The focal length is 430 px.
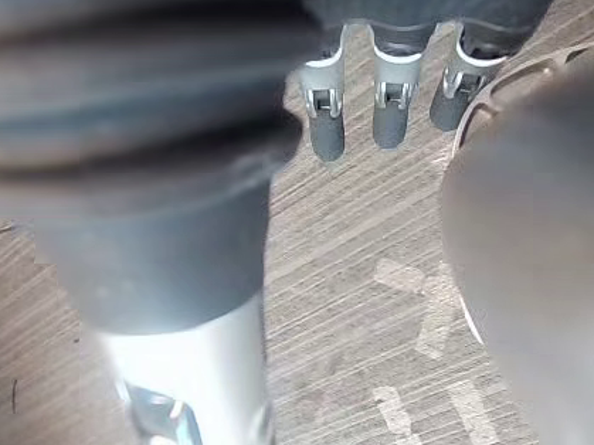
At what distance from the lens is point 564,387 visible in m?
0.090

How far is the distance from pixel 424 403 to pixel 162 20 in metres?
0.677

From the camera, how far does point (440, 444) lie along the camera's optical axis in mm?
615

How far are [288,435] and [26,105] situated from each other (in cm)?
78.1

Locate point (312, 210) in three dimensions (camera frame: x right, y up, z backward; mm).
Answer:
(24, 17, -652)

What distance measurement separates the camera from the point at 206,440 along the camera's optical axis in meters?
0.064

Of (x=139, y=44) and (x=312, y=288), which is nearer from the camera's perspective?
(x=139, y=44)

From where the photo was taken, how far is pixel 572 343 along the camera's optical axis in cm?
8.9

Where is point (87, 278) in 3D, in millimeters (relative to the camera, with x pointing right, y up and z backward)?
(-24, -7, -52)

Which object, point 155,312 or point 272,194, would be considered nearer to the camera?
point 155,312

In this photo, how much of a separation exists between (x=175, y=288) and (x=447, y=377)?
0.635 m

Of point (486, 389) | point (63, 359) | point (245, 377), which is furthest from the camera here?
point (63, 359)

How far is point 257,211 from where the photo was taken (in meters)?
0.063

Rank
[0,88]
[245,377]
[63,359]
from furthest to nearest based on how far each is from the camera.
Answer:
[63,359], [245,377], [0,88]

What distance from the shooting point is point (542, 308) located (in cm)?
9.8

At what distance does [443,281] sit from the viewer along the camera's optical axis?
587mm

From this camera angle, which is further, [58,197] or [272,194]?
[272,194]

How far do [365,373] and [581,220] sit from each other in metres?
0.607

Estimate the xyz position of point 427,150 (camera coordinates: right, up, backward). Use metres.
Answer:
(0.176, 0.096, -0.573)

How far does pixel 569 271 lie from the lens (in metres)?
0.094

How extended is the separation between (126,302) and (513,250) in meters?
0.098

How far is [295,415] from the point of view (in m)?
0.713

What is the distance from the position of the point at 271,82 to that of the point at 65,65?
23mm
